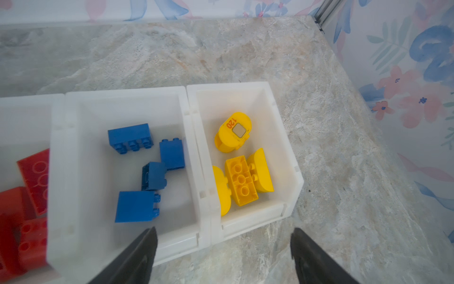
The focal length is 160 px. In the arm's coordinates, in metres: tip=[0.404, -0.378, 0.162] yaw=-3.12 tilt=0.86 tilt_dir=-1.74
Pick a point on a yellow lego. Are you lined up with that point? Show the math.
Yellow lego: at (232, 135)
Where the gripper would land if lowered vertically: (204, 226)
Error right in the picture ≈ 0.042 m
Error up in the picture ≈ 0.116 m
Picture right, in the arm's axes = (cos(yaw), sin(yaw)) = (cos(-3.12), sin(-3.12)) = (-1.000, -0.022)
Picture up, in the arm's axes = (-sin(yaw), cos(yaw)) = (0.022, -1.000)
Move = error right × picture right + error up × picture up = 0.042 × (-1.000, -0.022) + 0.116 × (0.022, -1.000) = (-0.039, -0.117) m
New position = tip + move = (0.404, -0.378) + (-0.039, -0.117) = (0.365, -0.495) m
Length of the move = √((-0.039)² + (-0.117)²) = 0.123 m
Lined up (within 0.02 m)? 0.123 ≥ 0.02, so no
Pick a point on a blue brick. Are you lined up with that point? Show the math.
Blue brick: at (136, 202)
Where the gripper would land if lowered vertically: (204, 226)
Error right in the picture ≈ -0.079 m
Error up in the picture ≈ 0.024 m
Picture right, in the arm's axes = (cos(yaw), sin(yaw)) = (cos(-3.12), sin(-3.12)) = (-1.000, -0.022)
Picture up, in the arm's axes = (-sin(yaw), cos(yaw)) = (0.022, -1.000)
Move = error right × picture right + error up × picture up = -0.079 × (-1.000, -0.022) + 0.024 × (0.022, -1.000) = (0.080, -0.022) m
New position = tip + move = (0.404, -0.378) + (0.080, -0.022) = (0.484, -0.400) m
Length of the move = √(0.080² + (-0.022)²) = 0.083 m
Lined up (within 0.02 m)? 0.083 ≥ 0.02, so no
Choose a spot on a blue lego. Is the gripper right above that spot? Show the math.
Blue lego: at (133, 137)
Where the gripper would land if lowered vertically: (204, 226)
Error right in the picture ≈ -0.095 m
Error up in the picture ≈ 0.099 m
Picture right, in the arm's axes = (cos(yaw), sin(yaw)) = (cos(-3.12), sin(-3.12)) = (-1.000, -0.022)
Picture up, in the arm's axes = (-sin(yaw), cos(yaw)) = (0.022, -1.000)
Move = error right × picture right + error up × picture up = -0.095 × (-1.000, -0.022) + 0.099 × (0.022, -1.000) = (0.097, -0.097) m
New position = tip + move = (0.404, -0.378) + (0.097, -0.097) = (0.501, -0.475) m
Length of the move = √(0.097² + (-0.097)²) = 0.137 m
Lined up (within 0.02 m)? 0.137 ≥ 0.02, so no
